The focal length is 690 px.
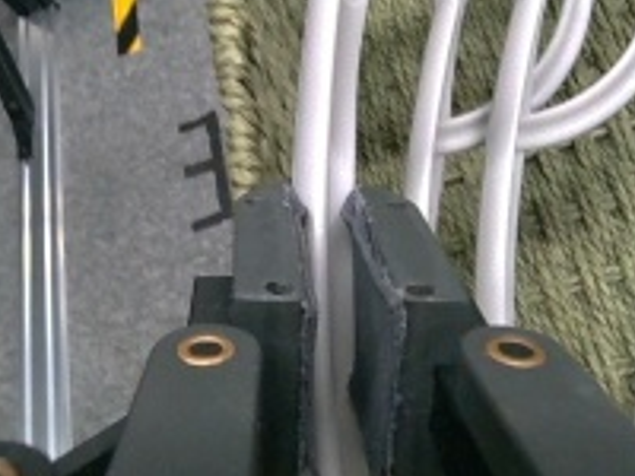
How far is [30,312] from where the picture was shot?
3.387 ft

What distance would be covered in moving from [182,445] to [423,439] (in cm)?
3.6

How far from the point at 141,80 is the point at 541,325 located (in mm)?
1024

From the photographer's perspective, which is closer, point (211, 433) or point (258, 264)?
point (211, 433)

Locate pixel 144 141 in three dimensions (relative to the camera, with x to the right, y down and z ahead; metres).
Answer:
(-0.281, -0.157, 1.089)

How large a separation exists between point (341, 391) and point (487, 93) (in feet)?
0.60

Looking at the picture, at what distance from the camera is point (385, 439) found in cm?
8.5

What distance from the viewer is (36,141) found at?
3.799 feet

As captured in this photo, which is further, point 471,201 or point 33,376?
point 33,376

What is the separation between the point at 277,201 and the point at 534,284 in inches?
5.92

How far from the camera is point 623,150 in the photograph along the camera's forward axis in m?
0.24

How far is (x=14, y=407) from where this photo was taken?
0.99m

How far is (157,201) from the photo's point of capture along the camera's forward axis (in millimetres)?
1042

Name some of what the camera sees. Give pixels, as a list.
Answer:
- white hanger [325,61]

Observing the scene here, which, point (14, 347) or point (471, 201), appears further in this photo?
point (14, 347)

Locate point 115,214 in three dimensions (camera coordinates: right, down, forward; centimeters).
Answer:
(-31.7, -3.7, 105.5)

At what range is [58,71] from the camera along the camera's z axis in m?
1.20

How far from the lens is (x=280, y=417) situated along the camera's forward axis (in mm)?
82
